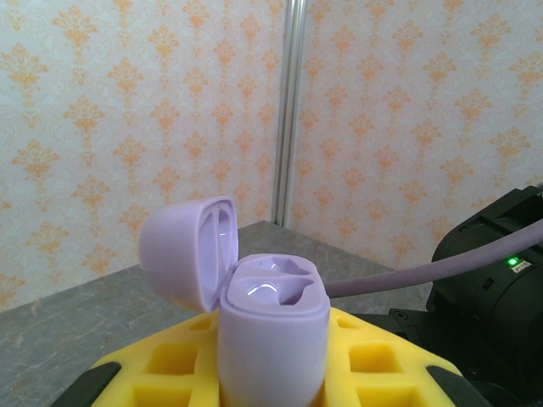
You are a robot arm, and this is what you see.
Range to the spot at pixel (432,58) (mm)? Digits only. 636
Is the spot at pixel (142,30) at a shallower depth than the spot at pixel (361,42)? yes
Is distance camera to the charging case at (273,348) smaller than 70mm? yes
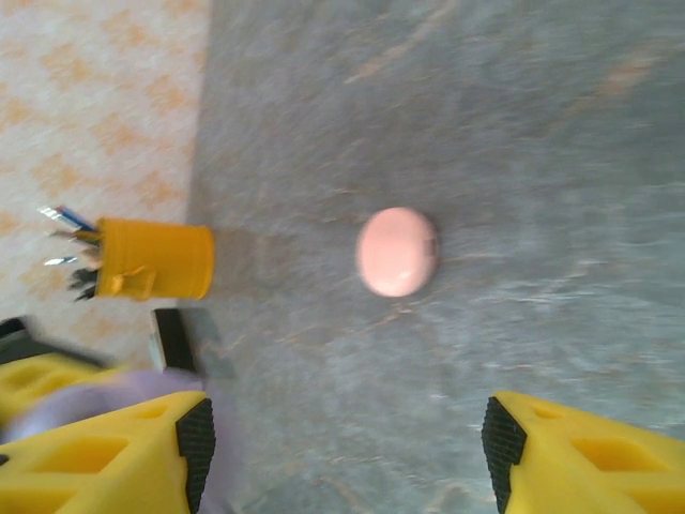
Range to the spot at pixel (395,321) (mm)? Digits only. 246
Is the spot at pixel (364,435) at a shallower depth than the spot at pixel (531,194)? no
Is distance camera to the closed pink round case at (397,252) smaller than 500mm? yes
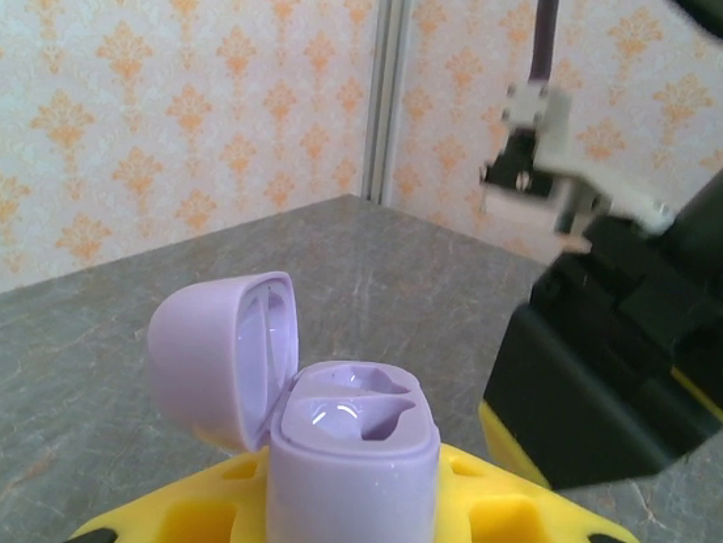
Range to the lilac charging case at (352,472) (mm)? Digits only. 52
Is the spot at pixel (300,147) at a shallower depth than the spot at pixel (25,32)? no
Is distance camera to the spot at pixel (639,272) smaller than 91mm? no
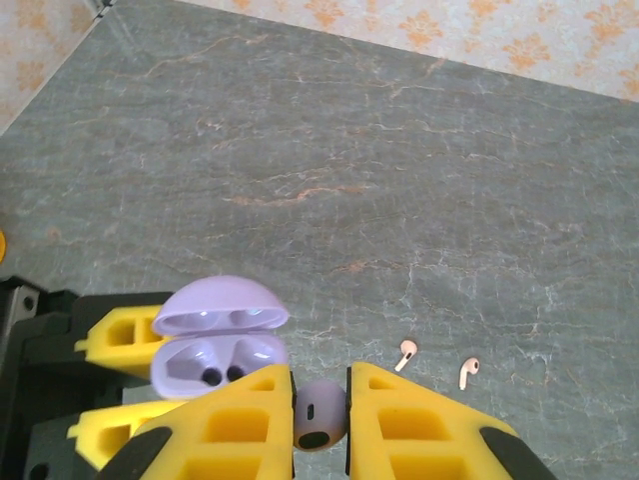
Range to the grey stone-patterned table at (299,150) (mm)? Digits only. 510
Is the lilac stemmed earbud at (319,412) at a shallower depth than the pale pink earbuds at (406,353)? yes
Is distance camera to the spot at pixel (205,434) smaller than 30mm? no
